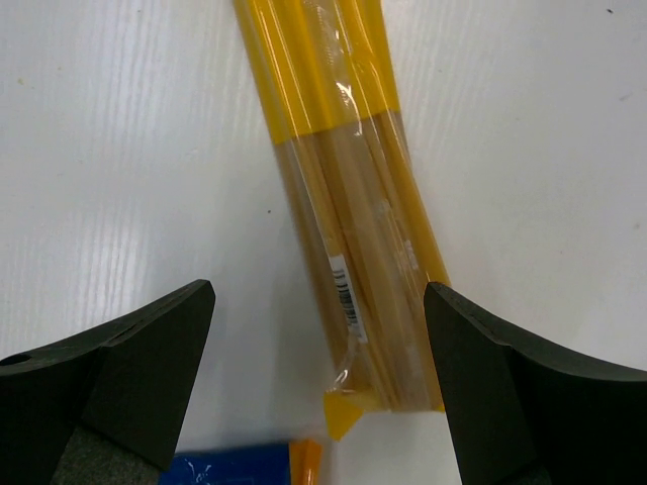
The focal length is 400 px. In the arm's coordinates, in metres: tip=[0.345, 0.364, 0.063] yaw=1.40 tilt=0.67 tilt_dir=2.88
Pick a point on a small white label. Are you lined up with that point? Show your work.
Small white label: pixel (338, 263)
Going straight down, the gripper lands at: (314, 259)
Offset right in the image ≈ 0.009 m
Offset up in the image ≈ 0.008 m
Image right, in the arm's axes = (cos(yaw), sin(yaw)) = (cos(1.40), sin(1.40)) = (0.170, 0.985)
Image up, in the arm's axes = (-sin(yaw), cos(yaw)) = (-0.985, 0.170)
Move = offset right × image right + offset up × image up = 0.009 × (0.170, 0.985) + 0.008 × (-0.985, 0.170) = (-0.006, 0.010) m
Target = tip + move = (0.345, 0.364) + (-0.006, 0.010) = (0.339, 0.374) m
Distance to move = √((-0.006)² + 0.010²) = 0.012 m
Lined up (within 0.02 m)? 0.012 < 0.02, so yes
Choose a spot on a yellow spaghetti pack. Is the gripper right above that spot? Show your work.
Yellow spaghetti pack: pixel (317, 53)
Going straight down, the gripper lands at: (314, 259)
Offset right in the image ≈ 0.002 m
Offset up in the image ≈ 0.090 m
Image right, in the arm's axes = (cos(yaw), sin(yaw)) = (cos(1.40), sin(1.40)) = (0.170, 0.985)
Image up, in the arm's axes = (-sin(yaw), cos(yaw)) = (-0.985, 0.170)
Move = offset right × image right + offset up × image up = 0.002 × (0.170, 0.985) + 0.090 × (-0.985, 0.170) = (-0.088, 0.017) m
Target = tip + move = (0.345, 0.364) + (-0.088, 0.017) = (0.257, 0.381) m
Distance to move = √((-0.088)² + 0.017²) = 0.090 m
Lined up (within 0.02 m)? 0.090 ≥ 0.02, so no
